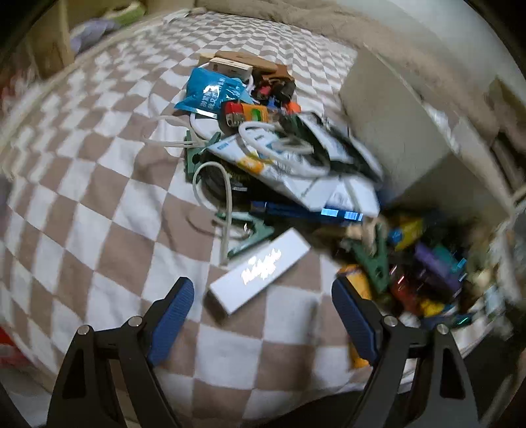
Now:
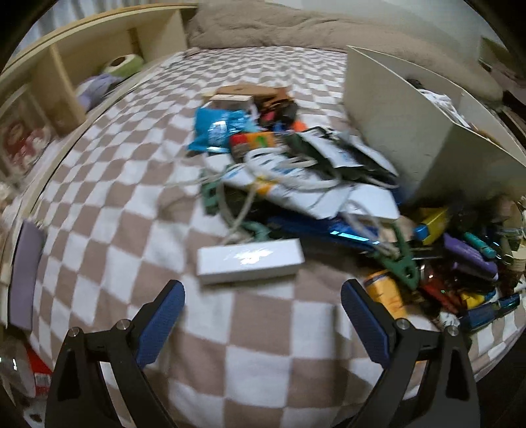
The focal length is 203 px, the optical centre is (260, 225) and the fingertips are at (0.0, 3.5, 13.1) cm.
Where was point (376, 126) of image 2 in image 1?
[369, 125]
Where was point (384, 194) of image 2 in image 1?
[368, 193]
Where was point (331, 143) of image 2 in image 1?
[327, 133]
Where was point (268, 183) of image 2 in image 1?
[262, 162]
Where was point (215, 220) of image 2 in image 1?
[196, 188]
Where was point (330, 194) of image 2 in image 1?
[320, 183]
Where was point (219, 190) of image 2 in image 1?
[204, 158]
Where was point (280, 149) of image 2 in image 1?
[272, 126]
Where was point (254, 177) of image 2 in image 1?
[247, 152]
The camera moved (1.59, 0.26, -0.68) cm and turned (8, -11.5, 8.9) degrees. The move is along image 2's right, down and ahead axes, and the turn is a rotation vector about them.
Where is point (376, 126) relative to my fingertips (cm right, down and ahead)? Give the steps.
Match in image 1: (369, 125)
Lens distortion: too large to triangulate
Depth by eye ~ 19.5 cm
Right of the camera ~ 14.0 cm
Down from the camera ~ -12.0 cm
From the fingertips = (right, down, depth) - fingertips = (14.0, -12.0, 19.5) - (0.0, 3.5, 13.1) = (14.0, -15.5, 6.4) cm
Between the fingers? no
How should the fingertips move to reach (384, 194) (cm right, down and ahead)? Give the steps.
Match in image 1: (368, 193)
Lens distortion: too large to triangulate
Depth by eye ~ 15.3 cm
Right of the camera ~ 10.9 cm
Down from the camera ~ -2.8 cm
From the fingertips = (right, down, depth) - fingertips = (10.9, -2.8, 15.3) - (0.0, 3.5, 13.1) = (10.9, -6.3, 2.2) cm
Between the fingers? no
